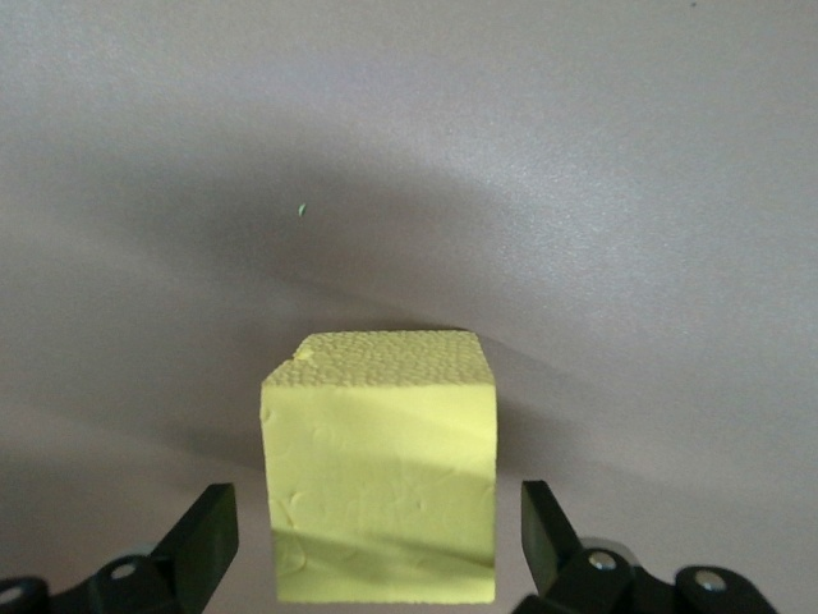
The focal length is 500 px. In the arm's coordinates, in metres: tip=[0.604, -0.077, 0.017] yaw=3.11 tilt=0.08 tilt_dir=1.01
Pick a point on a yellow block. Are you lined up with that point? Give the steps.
Yellow block: at (381, 466)
Where the gripper would land: (379, 489)
Gap right in the picture ~ 0.005 m
Gap up in the picture ~ 0.028 m
Picture right, in the arm's axes = (cos(yaw), sin(yaw)) = (cos(3.11), sin(3.11)) = (-1.000, 0.032)
Picture up, in the arm's axes = (-sin(yaw), cos(yaw)) = (-0.032, -1.000)
Move = gap right * picture right + gap up * picture up = 0.005 * (-1.000, 0.032) + 0.028 * (-0.032, -1.000) = (-0.006, -0.028) m
New position = tip + move = (0.604, -0.077) + (-0.006, -0.028) = (0.598, -0.105) m
Length of the move = sqrt((-0.006)**2 + (-0.028)**2) = 0.029 m
Lined up (within 0.02 m)? 0.029 >= 0.02, so no
